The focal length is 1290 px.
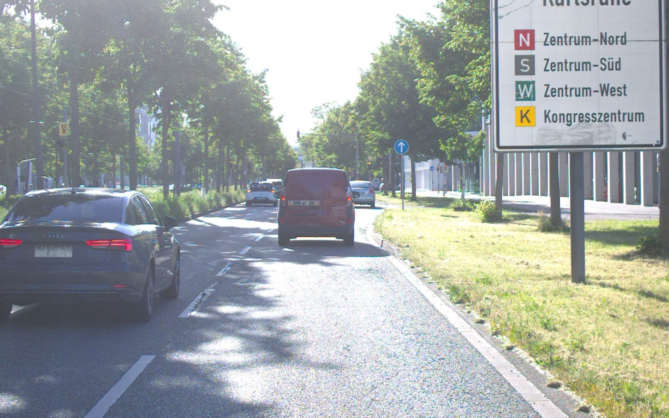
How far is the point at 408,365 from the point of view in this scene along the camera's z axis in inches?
433

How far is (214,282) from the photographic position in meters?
19.4

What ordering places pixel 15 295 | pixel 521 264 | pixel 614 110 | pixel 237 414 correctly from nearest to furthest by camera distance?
pixel 237 414 → pixel 15 295 → pixel 614 110 → pixel 521 264

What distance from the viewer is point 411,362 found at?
1117 cm

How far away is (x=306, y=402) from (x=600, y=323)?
498cm

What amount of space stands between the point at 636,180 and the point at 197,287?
55.3 metres

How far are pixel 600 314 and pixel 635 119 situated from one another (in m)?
4.30

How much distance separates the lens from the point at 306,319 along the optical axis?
1449cm

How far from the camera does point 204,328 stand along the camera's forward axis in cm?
1368

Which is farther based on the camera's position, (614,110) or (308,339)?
(614,110)

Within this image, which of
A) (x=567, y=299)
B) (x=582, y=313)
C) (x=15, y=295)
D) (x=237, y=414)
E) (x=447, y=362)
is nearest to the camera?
(x=237, y=414)

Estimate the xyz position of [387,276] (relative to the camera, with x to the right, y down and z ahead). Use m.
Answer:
(0.86, 1.08, 20.79)

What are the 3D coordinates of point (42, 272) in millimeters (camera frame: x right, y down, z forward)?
(-2739, 587, 12049)

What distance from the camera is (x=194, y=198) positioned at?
5078cm

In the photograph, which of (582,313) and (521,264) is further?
(521,264)

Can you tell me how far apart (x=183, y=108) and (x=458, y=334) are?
40.2 meters

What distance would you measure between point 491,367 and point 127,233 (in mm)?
3967

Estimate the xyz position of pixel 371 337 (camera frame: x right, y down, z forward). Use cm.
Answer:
(37, 127, 1280)

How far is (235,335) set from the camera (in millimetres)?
12975

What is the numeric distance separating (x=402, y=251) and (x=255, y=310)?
10.6 meters

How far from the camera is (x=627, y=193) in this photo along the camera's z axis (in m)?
74.5

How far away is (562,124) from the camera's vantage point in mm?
17622

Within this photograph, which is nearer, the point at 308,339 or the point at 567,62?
the point at 308,339
